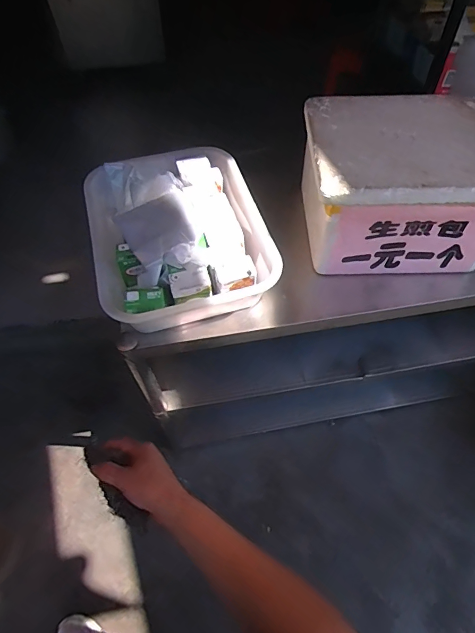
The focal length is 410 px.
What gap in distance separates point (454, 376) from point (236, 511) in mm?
839

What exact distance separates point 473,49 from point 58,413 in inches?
64.87

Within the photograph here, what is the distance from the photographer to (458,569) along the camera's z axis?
1.194 metres

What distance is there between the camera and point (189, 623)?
1134 mm

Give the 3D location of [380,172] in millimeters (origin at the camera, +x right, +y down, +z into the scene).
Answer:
(238, -240, 655)

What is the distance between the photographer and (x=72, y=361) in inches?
60.52

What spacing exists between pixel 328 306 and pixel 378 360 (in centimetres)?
32.3

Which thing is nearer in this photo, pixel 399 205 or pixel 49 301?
pixel 399 205

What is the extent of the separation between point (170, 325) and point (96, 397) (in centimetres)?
91.4

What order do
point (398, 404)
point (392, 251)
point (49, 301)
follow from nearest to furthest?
point (392, 251), point (398, 404), point (49, 301)

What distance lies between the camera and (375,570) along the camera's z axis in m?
1.193

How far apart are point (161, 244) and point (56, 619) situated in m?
1.101

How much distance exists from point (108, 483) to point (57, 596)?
0.984 meters

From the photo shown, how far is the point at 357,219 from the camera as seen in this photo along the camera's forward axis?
0.685m

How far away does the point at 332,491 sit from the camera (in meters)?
1.292

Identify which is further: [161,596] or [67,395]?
[67,395]

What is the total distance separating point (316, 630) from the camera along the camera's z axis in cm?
38.5

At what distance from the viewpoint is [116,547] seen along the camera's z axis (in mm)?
1252

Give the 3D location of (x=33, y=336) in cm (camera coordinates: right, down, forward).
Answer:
(-74.1, 7.0, 152.5)

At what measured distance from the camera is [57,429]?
60.16 inches

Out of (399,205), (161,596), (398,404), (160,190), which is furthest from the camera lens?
(398,404)

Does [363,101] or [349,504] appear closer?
[363,101]

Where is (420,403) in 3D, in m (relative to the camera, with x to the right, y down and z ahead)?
(0.631, 0.297, 1.399)
